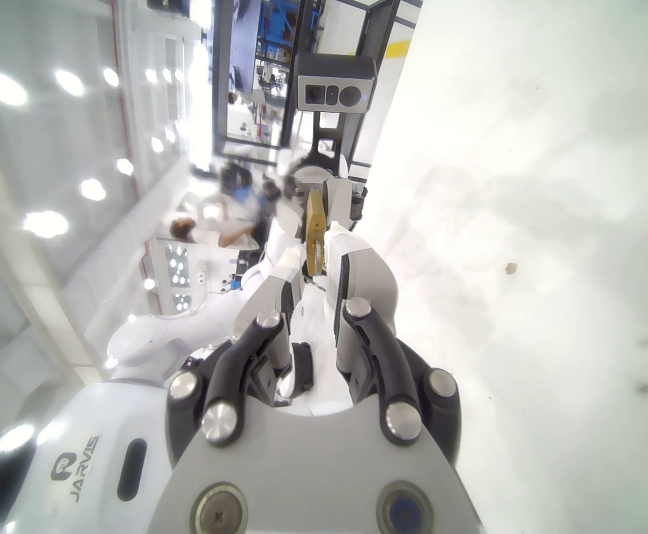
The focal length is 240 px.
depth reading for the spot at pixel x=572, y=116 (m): 0.20
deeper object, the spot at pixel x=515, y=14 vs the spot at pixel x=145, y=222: spot at pixel x=145, y=222
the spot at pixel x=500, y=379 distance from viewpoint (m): 0.26
